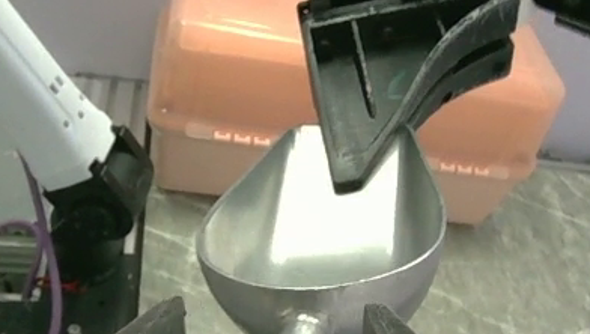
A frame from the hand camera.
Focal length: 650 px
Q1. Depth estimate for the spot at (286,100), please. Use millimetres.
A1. 638 millimetres, roughly.

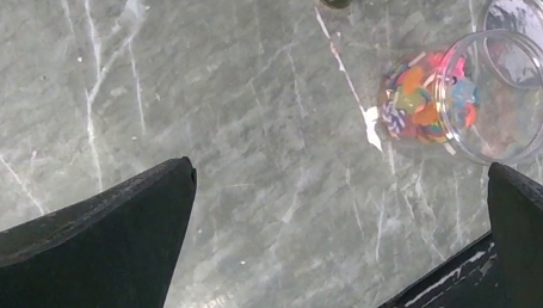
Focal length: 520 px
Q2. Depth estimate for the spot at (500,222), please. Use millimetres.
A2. 127 millimetres, roughly.

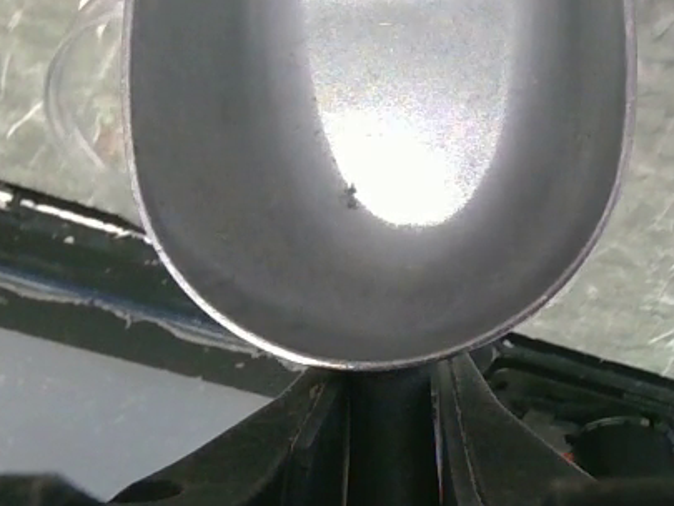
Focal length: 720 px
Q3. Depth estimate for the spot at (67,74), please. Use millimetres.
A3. 332 millimetres, roughly.

